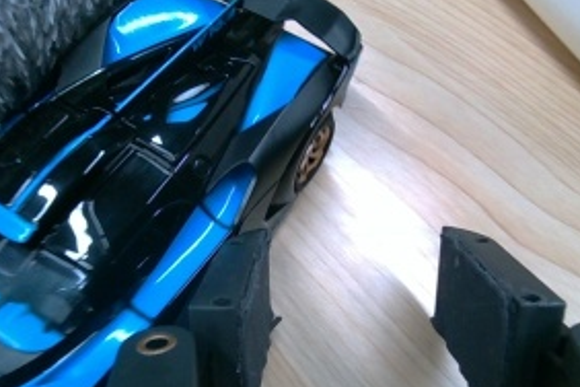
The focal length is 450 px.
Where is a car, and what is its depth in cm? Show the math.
Location: (155, 161)
Endpoints: (11, 124), (178, 298)
Span in pixels = sqrt((178 - 11)^2 + (298 - 124)^2) = 241 px
Real span ≈ 4.5 cm
Distance = focal length * real span / span in pixels = 450 * 4.5 / 241 = 8.4 cm
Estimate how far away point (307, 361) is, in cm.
10.7
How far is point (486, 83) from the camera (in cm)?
15.3
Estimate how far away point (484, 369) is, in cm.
7.5
